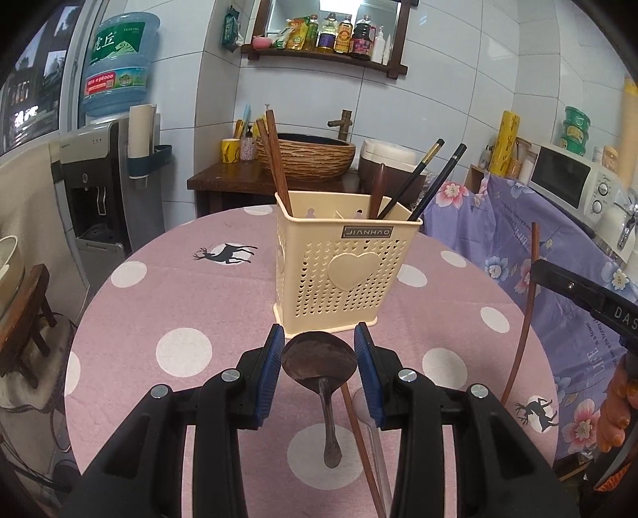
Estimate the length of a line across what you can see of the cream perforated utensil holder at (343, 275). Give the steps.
Actual span ≈ 16.6 cm
Edges: (346, 329), (349, 194)
Apparent span = √((349 − 346)² + (329 − 194)²) = 135 px
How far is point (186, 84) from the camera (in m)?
0.580
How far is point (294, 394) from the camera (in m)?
0.224
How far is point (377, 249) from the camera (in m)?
0.237
